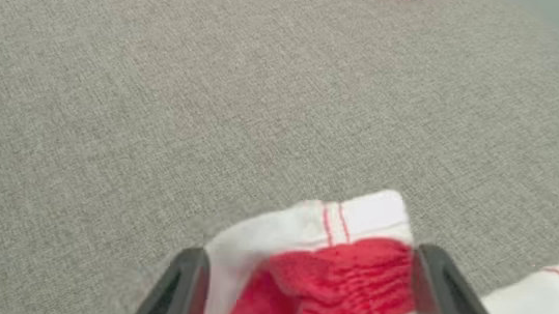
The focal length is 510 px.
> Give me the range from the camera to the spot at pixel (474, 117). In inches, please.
About 10.2 in.
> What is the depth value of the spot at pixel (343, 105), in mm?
About 255 mm.
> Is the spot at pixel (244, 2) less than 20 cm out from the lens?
No.
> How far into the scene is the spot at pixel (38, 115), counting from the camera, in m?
About 0.238 m.
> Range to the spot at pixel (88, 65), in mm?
About 261 mm.
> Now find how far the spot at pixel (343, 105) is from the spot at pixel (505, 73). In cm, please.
About 10.9 cm.
